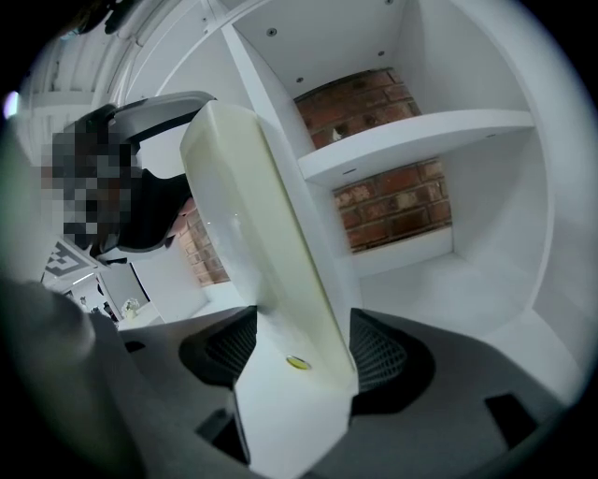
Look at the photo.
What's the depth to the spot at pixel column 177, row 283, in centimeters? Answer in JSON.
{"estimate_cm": 48.4}
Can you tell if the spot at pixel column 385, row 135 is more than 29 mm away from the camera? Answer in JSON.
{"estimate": true}
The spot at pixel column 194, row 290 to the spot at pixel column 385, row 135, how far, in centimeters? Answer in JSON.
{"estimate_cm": 80.1}
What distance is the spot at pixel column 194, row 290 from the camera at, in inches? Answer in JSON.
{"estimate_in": 21.7}
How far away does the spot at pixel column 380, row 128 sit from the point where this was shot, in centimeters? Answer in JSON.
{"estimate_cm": 7.1}
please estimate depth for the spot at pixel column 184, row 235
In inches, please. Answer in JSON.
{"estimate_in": 24.1}
